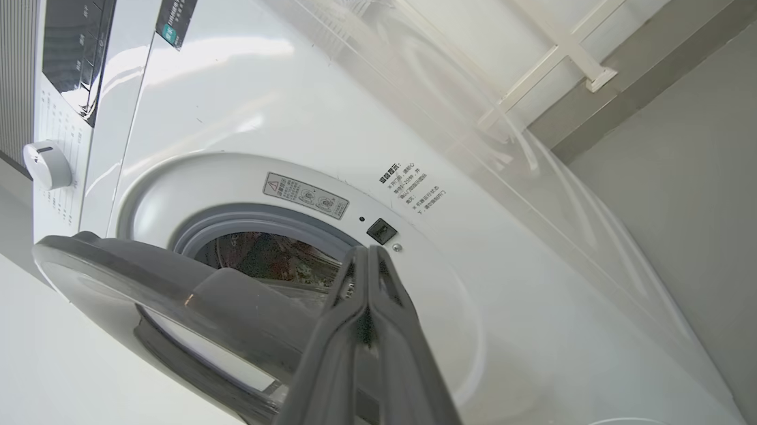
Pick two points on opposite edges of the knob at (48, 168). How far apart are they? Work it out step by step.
Real span ~ 5.3 cm
Endpoints: (39, 142), (56, 188)
Apparent span = sqrt((56 - 39)**2 + (188 - 142)**2) = 49 px
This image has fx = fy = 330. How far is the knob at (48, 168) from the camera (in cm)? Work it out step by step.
Depth = focal length * real span / apparent span = 330 * 5.3 / 49 = 35.7 cm
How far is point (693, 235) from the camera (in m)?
0.494
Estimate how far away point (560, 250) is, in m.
0.265
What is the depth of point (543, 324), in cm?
29.1
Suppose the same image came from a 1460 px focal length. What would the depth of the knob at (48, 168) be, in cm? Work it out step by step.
Depth = focal length * real span / apparent span = 1460 * 5.3 / 49 = 157.9 cm
